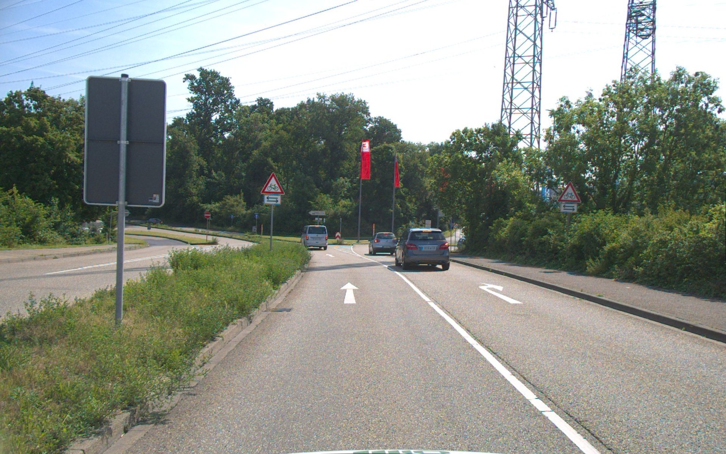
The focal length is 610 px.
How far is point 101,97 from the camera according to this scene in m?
6.69

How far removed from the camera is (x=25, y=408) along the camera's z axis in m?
4.57

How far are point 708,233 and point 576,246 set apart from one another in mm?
7675

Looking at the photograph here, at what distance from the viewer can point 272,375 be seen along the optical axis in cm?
675

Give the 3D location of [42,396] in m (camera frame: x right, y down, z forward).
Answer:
(-2.58, 1.30, 4.82)

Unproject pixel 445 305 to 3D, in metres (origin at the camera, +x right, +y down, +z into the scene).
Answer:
(1.63, 1.67, 12.98)

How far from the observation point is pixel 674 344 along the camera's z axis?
28.2ft

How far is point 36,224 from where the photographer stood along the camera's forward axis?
35.7 metres

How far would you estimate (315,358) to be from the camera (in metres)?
7.82

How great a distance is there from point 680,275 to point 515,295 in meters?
4.09

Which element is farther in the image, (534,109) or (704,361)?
(534,109)

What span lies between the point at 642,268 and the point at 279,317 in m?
11.7

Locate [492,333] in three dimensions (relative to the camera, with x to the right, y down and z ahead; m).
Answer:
(1.91, 1.61, 9.37)

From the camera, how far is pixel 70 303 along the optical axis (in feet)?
34.9

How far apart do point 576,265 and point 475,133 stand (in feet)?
73.3

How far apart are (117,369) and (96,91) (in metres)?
2.97

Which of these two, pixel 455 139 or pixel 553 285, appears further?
pixel 455 139

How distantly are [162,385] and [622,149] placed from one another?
25350 millimetres

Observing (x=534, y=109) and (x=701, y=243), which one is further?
(x=534, y=109)

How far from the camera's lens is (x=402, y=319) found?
438 inches

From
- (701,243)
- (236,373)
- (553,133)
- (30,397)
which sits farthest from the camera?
(553,133)

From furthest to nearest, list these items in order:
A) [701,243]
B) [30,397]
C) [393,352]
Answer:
[701,243], [393,352], [30,397]

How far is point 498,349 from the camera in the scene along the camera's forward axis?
324 inches
